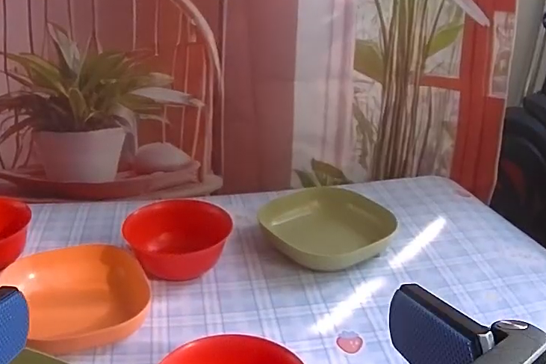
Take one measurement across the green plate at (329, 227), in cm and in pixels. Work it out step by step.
Real size ≈ 16.0 cm
Edge pixels: (261, 229), (397, 229)
Apparent size = 397 - 261 = 136 px
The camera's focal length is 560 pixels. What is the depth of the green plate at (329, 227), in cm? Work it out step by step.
Distance = focal length * real size / apparent size = 560 * 16.0 / 136 = 65.9 cm
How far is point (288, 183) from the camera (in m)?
0.913
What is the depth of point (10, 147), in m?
0.831
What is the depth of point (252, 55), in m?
0.817
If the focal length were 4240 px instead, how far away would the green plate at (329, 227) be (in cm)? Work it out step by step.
Distance = focal length * real size / apparent size = 4240 * 16.0 / 136 = 498.8 cm
